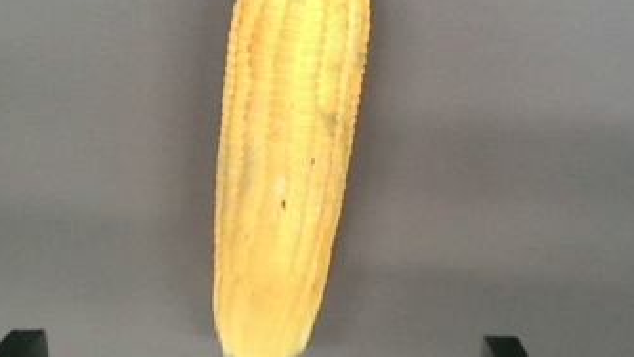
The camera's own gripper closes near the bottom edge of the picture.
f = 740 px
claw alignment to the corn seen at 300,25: right by 5 millimeters, then up by 69 millimeters
